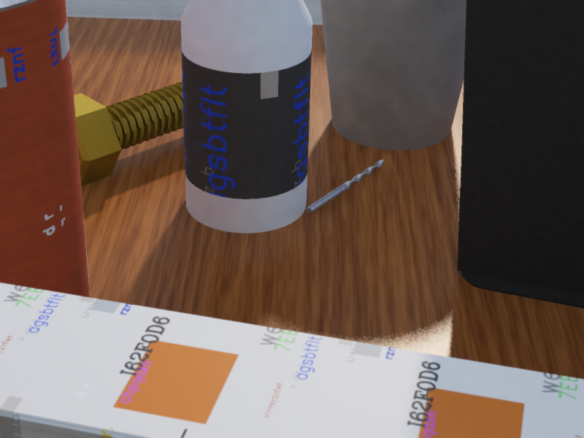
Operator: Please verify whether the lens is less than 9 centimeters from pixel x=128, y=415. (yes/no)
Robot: No
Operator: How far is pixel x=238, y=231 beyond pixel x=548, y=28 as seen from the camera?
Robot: Approx. 13.0 centimeters
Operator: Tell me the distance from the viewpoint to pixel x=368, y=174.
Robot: Approx. 47.3 centimeters
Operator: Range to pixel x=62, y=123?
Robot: Approx. 33.8 centimeters
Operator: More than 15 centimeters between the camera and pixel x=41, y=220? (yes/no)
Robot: Yes
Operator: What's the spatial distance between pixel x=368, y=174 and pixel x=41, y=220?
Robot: Approx. 17.1 centimeters
